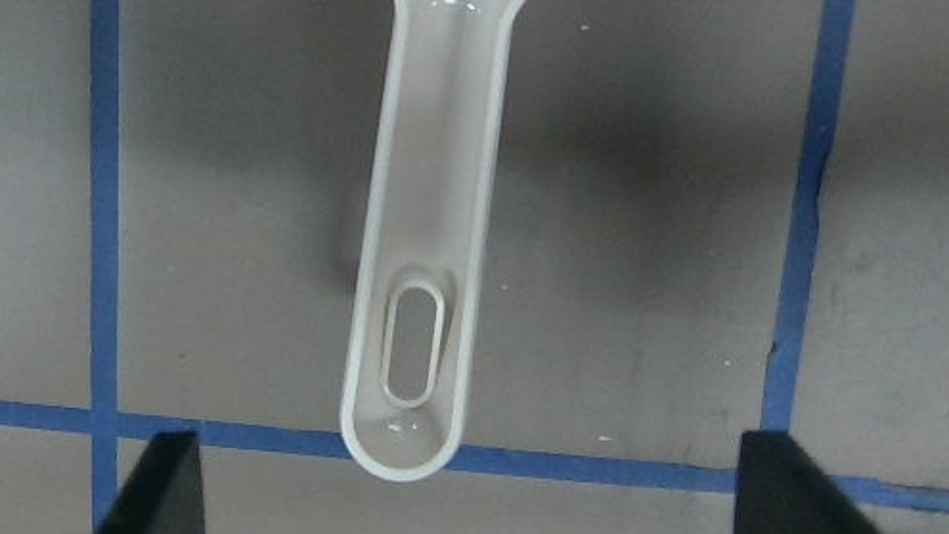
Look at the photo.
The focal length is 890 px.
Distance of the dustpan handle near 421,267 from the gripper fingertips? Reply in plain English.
From the end effector fingertips to the dustpan handle near 421,267 it is 0.084 m.
